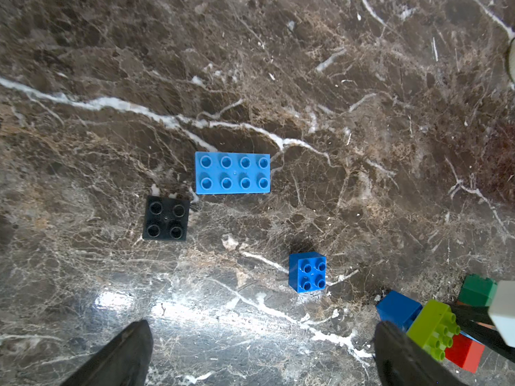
> Determine how far the end effector tips are from the dark blue square brick seen at (398, 309). Give it in mm. Tell me briefly.
It's 246 mm.
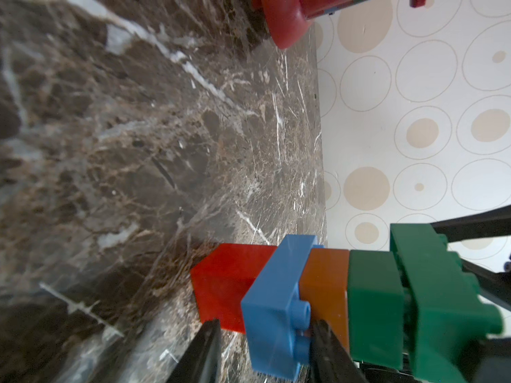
> Determine how far the end effector tips are from the lego seen at (276, 314). Give it in mm. Tell me briefly.
It's 19 mm.
